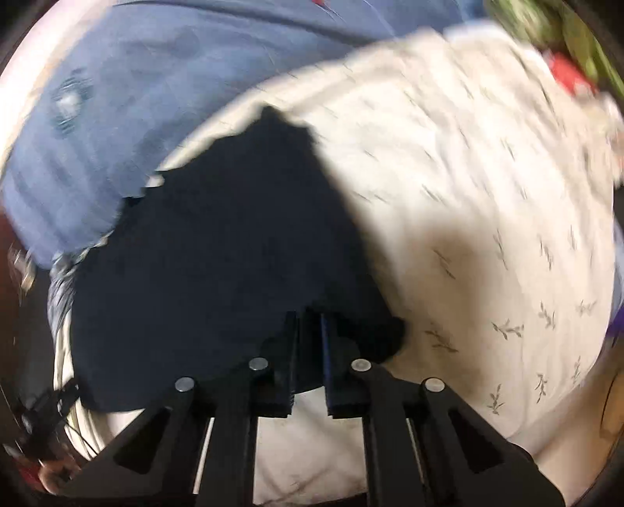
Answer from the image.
From the camera's point of view, is the surface at [178, 242] or the bedspread near [488, 203] farther away? Return JSON. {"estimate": "surface at [178, 242]"}
Tell me the distance from the viewpoint to the surface at [434, 313]. Answer in mm. Return JSON. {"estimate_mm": 136}
how far the bedspread near [488, 203] from the surface at [437, 261]
Answer in mm. Return JSON. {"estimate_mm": 64}
